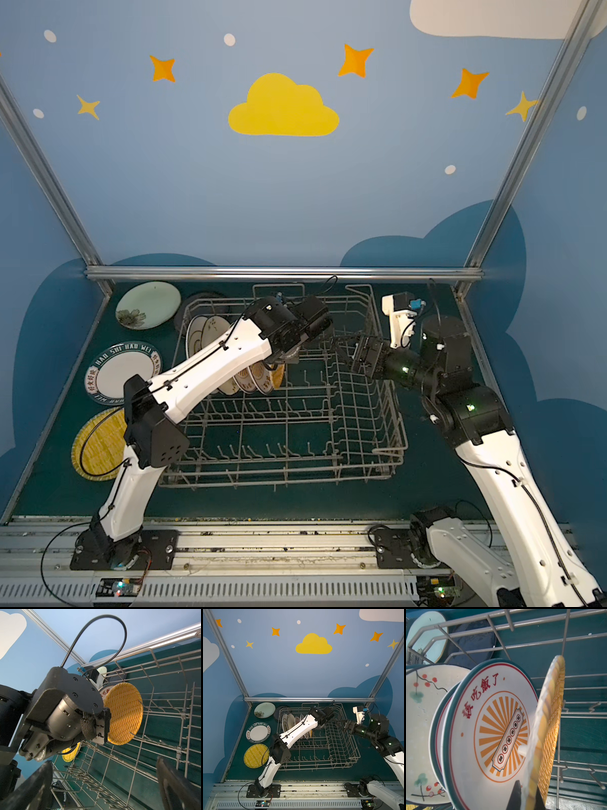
How far does the white sunburst plate located at x=497, y=731 lie from the point of view of this shot?
(1) 2.4 in
(2) 5.9 in
(3) 3.8 in
2

How far does the point at x=439, y=738 lie from the point of view of this shot?
(1) 2.3 in
(2) 1.1 in
(3) 4.9 in
3

How far does the point at x=521, y=767 lie from the point of view of this shot?
(1) 3.3 in
(2) 7.1 in
2

How far does the point at x=499, y=684 lie from the point of view of this shot?
(1) 10.3 in
(2) 5.8 in
2

